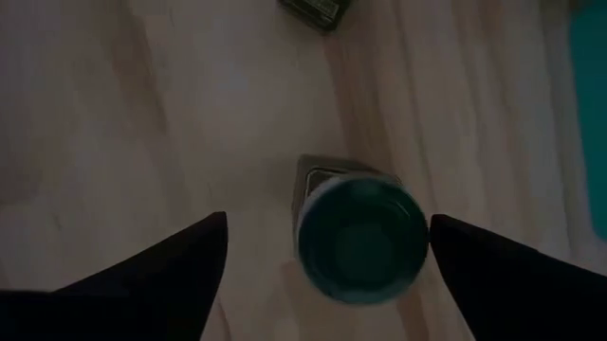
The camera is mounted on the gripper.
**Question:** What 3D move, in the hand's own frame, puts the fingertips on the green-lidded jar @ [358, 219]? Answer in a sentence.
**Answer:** Go 0.7cm to the right, 0.6cm up and 0.6cm back.

